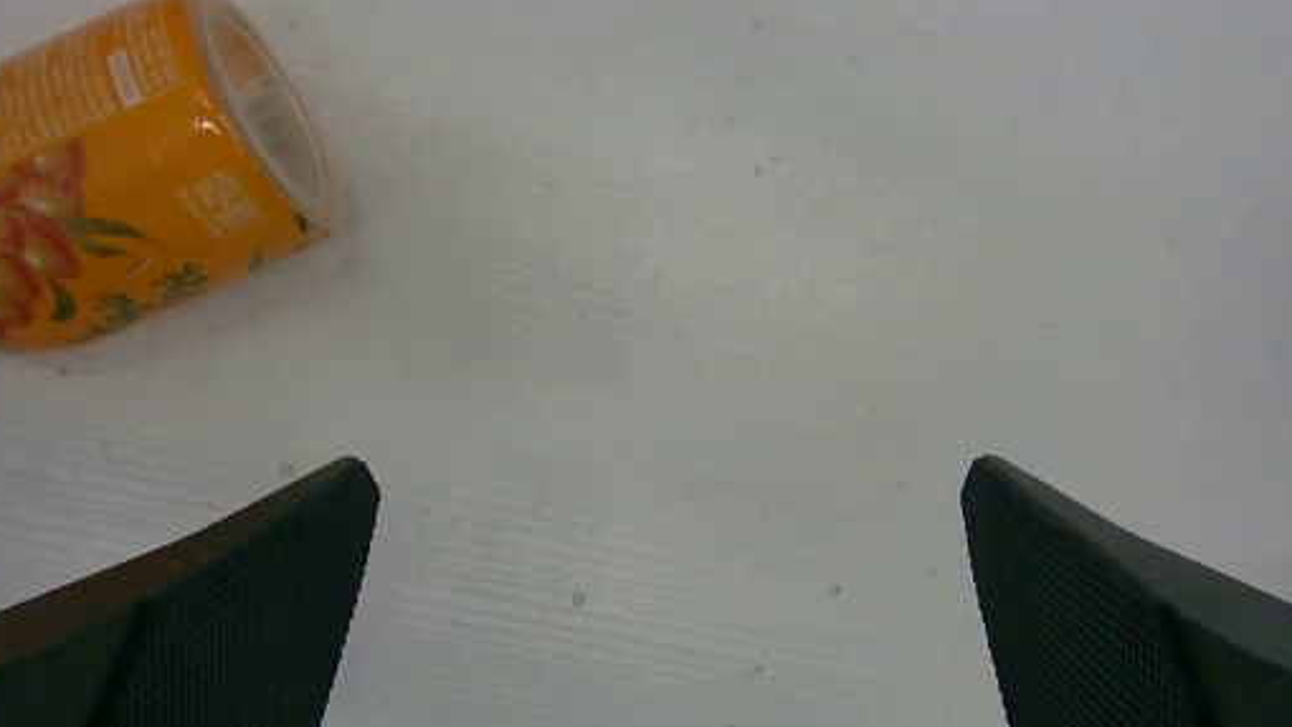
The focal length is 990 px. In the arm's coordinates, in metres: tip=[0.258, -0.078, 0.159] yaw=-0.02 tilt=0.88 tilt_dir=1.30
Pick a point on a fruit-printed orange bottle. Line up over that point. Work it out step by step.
Fruit-printed orange bottle: at (89, 183)
Going straight down, the gripper lands at: (531, 450)
Error right in the picture ≈ -0.097 m
Error up in the picture ≈ 0.061 m
Picture right, in the arm's axes = (cos(yaw), sin(yaw)) = (cos(-0.02), sin(-0.02)) = (1.000, -0.020)
Picture up, in the arm's axes = (-sin(yaw), cos(yaw)) = (0.020, 1.000)
Move = error right × picture right + error up × picture up = -0.097 × (1.000, -0.020) + 0.061 × (0.020, 1.000) = (-0.096, 0.063) m
Goal = tip + move = (0.258, -0.078) + (-0.096, 0.063) = (0.162, -0.015) m
Length of the move = √((-0.096)² + 0.063²) = 0.115 m
Already lined up (within 0.02 m)? 0.115 ≥ 0.02, so no
